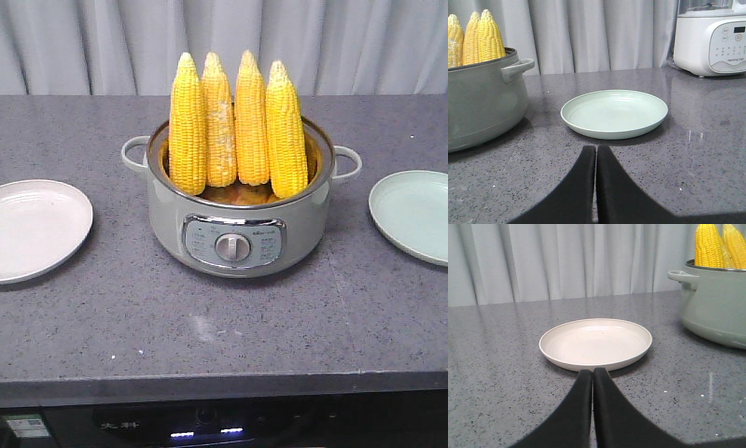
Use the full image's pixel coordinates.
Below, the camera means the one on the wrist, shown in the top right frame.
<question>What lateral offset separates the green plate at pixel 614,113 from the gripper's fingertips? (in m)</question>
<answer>0.040 meters to the right</answer>
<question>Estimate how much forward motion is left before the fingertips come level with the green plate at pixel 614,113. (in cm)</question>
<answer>About 32.3 centimeters</answer>
